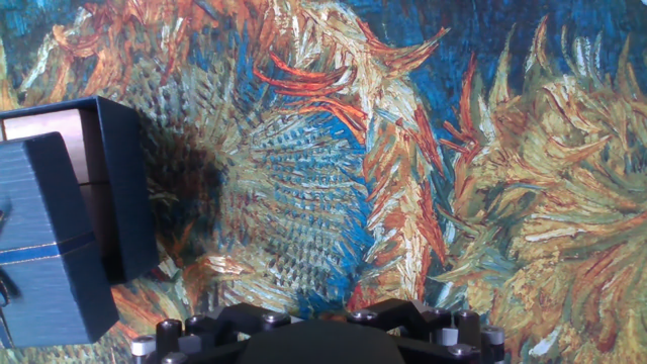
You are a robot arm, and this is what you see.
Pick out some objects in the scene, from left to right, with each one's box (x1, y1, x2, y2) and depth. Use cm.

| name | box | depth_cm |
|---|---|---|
| blue gift box | [0, 132, 118, 348] | 32.1 |
| blue gift box | [0, 96, 159, 284] | 36.6 |

